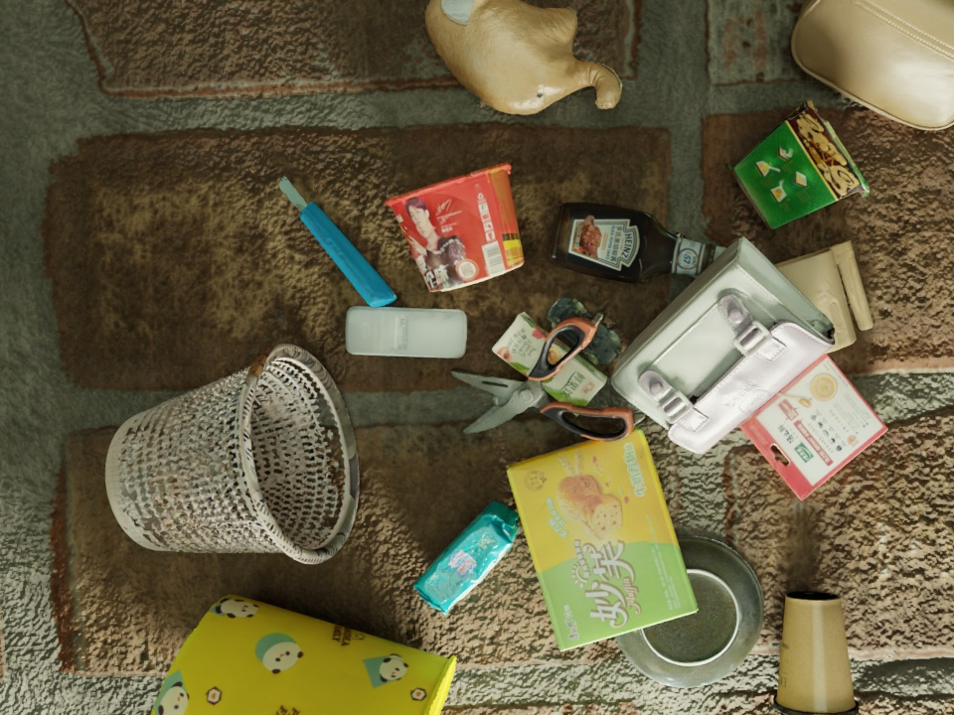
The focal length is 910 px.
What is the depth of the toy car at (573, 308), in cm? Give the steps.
Endpoints: (552, 303), (615, 358)
Real size ≈ 9.3 cm
Size in the image = √((615 − 552)² + (358 − 303)²) = 84 px
Distance from the camera = focal length × real size / size in the image = 910 × 9.3 / 84 = 100.8 cm
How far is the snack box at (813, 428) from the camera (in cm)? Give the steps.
Endpoints: (769, 463), (858, 390)
Real size ≈ 13.0 cm
Size in the image = √((858 − 769)² + (463 − 390)²) = 115 px
Distance from the camera = focal length × real size / size in the image = 910 × 13.0 / 115 = 102.9 cm
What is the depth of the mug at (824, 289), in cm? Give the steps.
Endpoints: (813, 252), (844, 348)
Real size ≈ 11.1 cm
Size in the image = √((844 − 813)² + (348 − 252)²) = 101 px
Distance from the camera = focal length × real size / size in the image = 910 × 11.1 / 101 = 100.0 cm
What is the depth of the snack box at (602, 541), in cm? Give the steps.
Endpoints: (573, 444), (629, 631)
Real size ≈ 21.6 cm
Size in the image = √((629 − 573)² + (631 − 444)²) = 195 px
Distance from the camera = focal length × real size / size in the image = 910 × 21.6 / 195 = 100.8 cm
